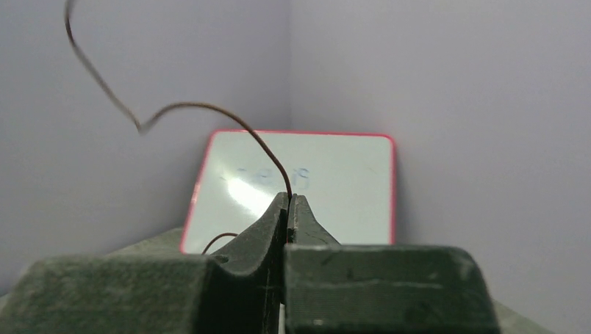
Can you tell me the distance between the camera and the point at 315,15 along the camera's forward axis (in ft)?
2.444

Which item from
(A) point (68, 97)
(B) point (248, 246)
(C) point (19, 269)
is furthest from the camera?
(C) point (19, 269)

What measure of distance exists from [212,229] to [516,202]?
559 millimetres

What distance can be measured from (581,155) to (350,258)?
1.864 feet

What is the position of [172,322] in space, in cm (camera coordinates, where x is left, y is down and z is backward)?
(1.1, 1.4, -3.0)

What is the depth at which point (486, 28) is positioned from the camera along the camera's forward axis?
48.5 centimetres

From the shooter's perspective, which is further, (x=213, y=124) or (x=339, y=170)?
(x=213, y=124)

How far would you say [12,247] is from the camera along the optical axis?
0.571 meters

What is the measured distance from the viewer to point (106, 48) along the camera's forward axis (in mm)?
565

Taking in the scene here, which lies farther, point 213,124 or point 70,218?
point 213,124

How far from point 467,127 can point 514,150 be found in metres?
0.082

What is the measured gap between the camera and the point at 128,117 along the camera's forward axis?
62.8 cm

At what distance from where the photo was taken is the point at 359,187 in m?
0.643

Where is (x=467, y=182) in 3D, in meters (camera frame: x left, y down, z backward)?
(-0.313, 0.028, -0.571)

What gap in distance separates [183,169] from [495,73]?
2.133ft

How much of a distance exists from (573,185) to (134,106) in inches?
29.84

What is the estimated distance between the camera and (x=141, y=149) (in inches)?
26.24

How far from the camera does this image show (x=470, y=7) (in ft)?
1.624

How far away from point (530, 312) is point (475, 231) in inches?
6.19

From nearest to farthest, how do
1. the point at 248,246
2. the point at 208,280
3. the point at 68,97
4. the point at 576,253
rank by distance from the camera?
the point at 208,280, the point at 248,246, the point at 576,253, the point at 68,97

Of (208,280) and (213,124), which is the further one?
(213,124)

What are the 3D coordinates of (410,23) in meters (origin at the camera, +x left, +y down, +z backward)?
(-0.212, -0.266, -0.578)

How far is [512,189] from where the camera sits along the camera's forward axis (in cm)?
51.6
